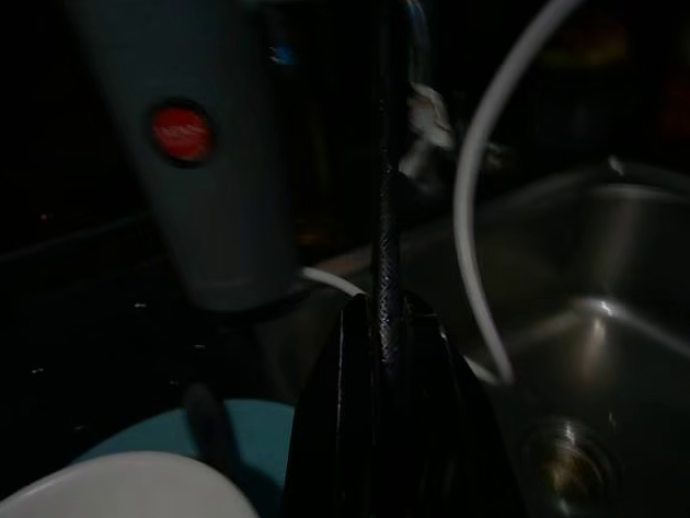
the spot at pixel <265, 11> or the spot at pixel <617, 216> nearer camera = spot at pixel <265, 11>
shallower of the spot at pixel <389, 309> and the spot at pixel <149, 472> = spot at pixel <389, 309>
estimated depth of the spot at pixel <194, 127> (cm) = 28.1
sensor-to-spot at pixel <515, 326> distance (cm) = 54.7
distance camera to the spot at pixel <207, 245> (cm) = 33.2
